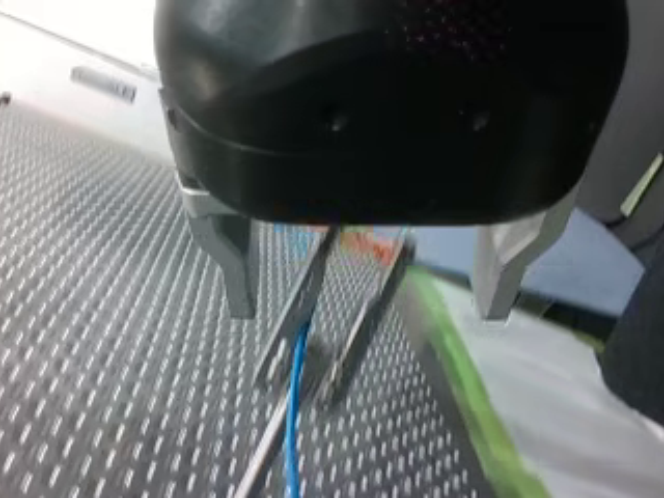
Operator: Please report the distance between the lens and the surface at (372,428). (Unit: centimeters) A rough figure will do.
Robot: 42 centimeters.
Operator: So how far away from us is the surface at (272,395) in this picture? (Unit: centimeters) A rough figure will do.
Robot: That's 41 centimeters.
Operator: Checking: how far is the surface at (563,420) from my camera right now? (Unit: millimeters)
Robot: Depth: 598 millimeters.
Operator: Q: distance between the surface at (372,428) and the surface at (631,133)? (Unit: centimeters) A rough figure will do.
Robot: 108 centimeters
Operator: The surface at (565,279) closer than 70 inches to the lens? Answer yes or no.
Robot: Yes
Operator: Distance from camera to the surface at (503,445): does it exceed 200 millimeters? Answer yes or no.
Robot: Yes
